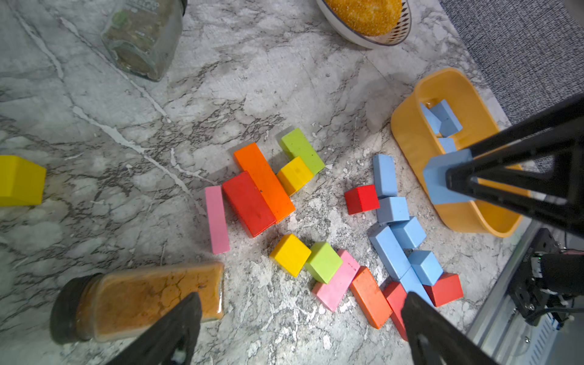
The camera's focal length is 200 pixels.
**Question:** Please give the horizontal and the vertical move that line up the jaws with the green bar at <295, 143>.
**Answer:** left 0.3 centimeters; up 1.8 centimeters

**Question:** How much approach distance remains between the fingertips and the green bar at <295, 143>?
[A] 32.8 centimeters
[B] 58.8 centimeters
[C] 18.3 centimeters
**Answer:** C

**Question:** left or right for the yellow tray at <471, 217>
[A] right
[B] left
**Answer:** A

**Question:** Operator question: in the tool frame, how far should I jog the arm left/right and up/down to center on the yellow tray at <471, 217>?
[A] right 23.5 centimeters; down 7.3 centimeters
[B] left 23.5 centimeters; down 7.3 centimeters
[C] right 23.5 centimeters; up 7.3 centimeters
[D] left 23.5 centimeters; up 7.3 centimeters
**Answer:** A

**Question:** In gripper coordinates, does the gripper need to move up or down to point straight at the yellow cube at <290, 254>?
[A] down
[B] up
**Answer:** A

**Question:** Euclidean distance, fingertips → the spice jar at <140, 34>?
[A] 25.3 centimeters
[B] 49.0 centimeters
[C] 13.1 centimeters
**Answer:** A

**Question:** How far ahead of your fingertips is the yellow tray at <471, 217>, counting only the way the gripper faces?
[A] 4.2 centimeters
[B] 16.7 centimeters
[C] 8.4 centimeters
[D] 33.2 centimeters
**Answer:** B

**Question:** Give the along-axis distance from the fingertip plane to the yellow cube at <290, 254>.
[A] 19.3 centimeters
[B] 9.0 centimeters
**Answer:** B

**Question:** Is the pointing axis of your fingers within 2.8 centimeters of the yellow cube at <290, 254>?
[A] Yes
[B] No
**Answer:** B

